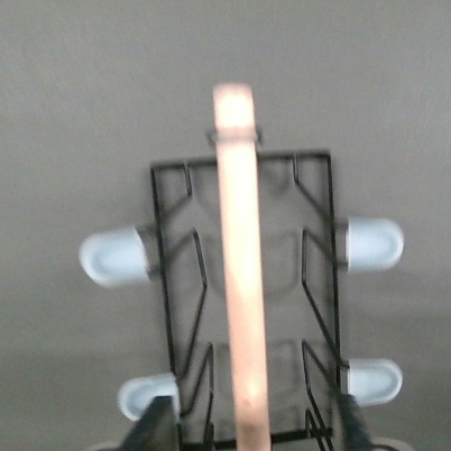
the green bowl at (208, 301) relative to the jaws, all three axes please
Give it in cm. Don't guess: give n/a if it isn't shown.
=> n/a
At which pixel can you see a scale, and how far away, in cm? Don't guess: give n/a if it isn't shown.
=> n/a
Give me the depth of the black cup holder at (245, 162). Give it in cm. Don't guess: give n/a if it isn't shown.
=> about 17.3 cm
